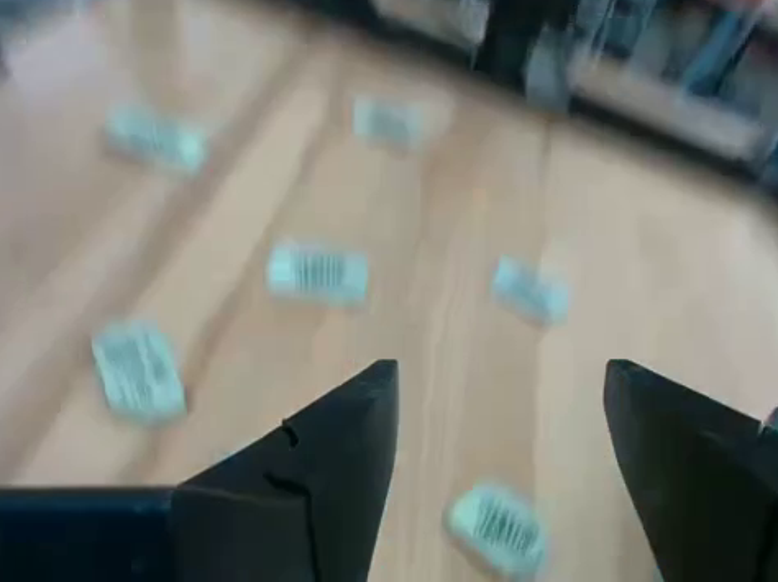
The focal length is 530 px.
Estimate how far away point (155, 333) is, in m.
0.274
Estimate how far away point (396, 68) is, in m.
0.534
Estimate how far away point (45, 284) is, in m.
0.273
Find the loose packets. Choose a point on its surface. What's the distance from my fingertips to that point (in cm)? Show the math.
Where the fingertips would meet: at (500, 380), depth ≈ 10.9 cm
Loose packets: at (315, 271), depth ≈ 33.5 cm
Forward = object depth - fingertip depth = 33.5 - 10.9 = 22.6 cm
Right of the fingertips ≈ -9.4 cm
Down from the fingertips ≈ -3.1 cm
Straight-line distance = sqrt(forward^2 + right^2 + down^2) = sqrt(22.6^2 + (-9.4)^2 + (-3.1)^2) = 24.7 cm
